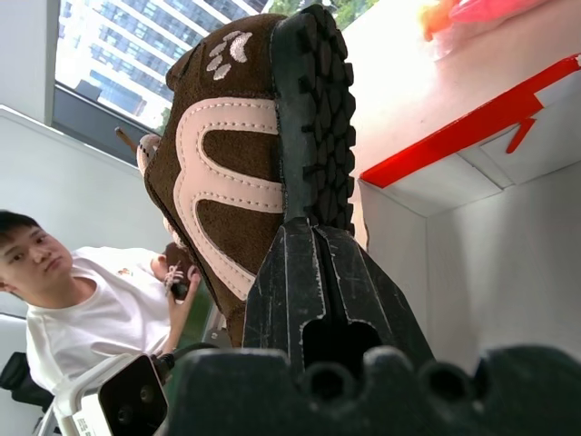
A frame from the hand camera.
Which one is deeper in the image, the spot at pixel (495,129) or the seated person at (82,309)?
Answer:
seated person at (82,309)
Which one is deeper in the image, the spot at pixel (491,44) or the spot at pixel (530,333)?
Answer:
spot at pixel (491,44)
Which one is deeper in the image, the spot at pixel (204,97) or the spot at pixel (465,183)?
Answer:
spot at pixel (465,183)
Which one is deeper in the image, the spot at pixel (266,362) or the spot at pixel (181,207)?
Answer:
spot at pixel (181,207)
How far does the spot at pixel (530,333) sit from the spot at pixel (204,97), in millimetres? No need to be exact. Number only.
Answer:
226
